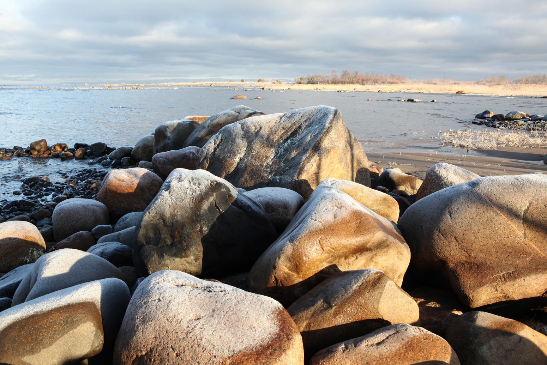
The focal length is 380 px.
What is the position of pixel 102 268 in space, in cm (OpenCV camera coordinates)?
(-179, 90, 396)

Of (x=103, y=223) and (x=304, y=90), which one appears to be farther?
(x=304, y=90)

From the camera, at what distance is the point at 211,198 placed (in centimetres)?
432

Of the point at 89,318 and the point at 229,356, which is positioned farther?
the point at 89,318

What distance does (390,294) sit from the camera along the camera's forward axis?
9.71 feet

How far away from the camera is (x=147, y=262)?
13.6ft

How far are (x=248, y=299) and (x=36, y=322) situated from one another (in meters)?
1.54

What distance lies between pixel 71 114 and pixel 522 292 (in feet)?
100

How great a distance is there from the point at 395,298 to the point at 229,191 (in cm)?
225

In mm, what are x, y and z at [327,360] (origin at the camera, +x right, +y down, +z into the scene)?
(356, 1179, 2516)

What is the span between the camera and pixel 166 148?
38.6ft

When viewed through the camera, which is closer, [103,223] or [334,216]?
[334,216]

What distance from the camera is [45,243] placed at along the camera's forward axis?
646 centimetres

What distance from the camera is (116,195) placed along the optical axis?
7.55 meters

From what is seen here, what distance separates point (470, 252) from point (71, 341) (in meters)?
3.43

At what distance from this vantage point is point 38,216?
26.2 feet

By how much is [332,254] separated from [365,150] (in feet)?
33.7

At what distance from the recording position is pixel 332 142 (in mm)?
6559

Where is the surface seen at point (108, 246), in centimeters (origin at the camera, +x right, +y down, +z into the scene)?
(-219, 85, 502)

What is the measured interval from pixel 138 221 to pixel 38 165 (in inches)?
441

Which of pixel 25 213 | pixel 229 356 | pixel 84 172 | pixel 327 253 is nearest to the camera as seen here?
pixel 229 356

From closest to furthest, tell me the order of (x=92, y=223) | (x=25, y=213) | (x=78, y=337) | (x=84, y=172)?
(x=78, y=337) → (x=92, y=223) → (x=25, y=213) → (x=84, y=172)

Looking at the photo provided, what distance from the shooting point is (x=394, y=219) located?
16.5ft
